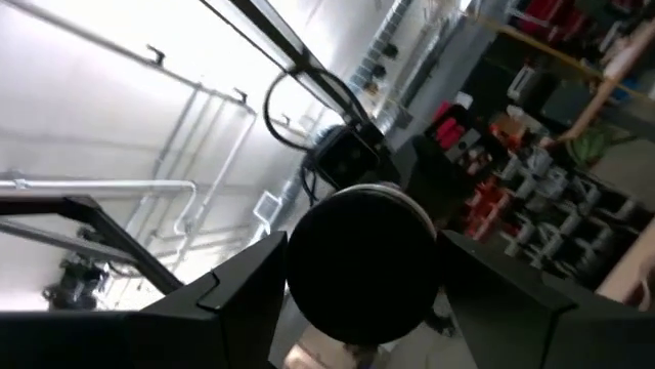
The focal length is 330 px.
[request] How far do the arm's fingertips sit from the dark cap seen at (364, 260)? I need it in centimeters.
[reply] I'd put it at 1.9 centimeters.
